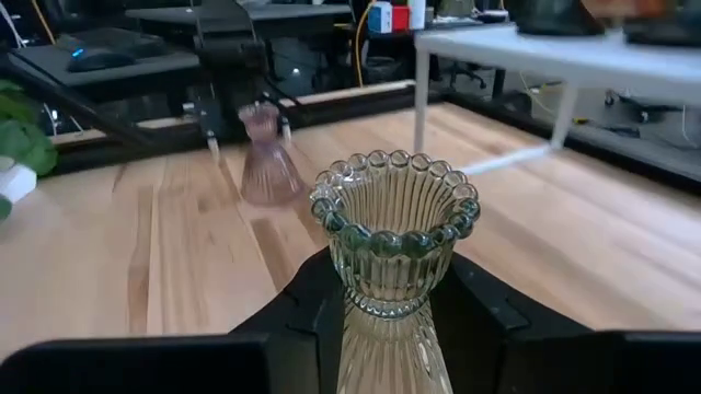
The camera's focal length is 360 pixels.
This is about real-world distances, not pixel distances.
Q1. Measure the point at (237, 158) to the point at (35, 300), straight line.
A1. roughly 26.8 cm

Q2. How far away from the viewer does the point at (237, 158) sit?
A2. roughly 48.7 cm

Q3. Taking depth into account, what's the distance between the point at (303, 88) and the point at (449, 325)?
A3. roughly 379.0 cm

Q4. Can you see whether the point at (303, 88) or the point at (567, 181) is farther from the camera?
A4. the point at (303, 88)

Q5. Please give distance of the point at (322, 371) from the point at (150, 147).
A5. roughly 52.2 cm

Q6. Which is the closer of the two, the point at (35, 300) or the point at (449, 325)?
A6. the point at (449, 325)

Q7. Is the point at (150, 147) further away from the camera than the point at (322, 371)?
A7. yes

